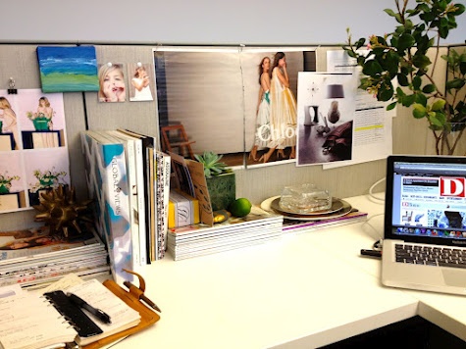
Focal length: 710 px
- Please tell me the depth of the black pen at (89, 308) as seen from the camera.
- approx. 1.48 m
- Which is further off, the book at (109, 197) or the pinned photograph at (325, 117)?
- the pinned photograph
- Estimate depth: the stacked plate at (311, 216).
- approx. 1.95 m
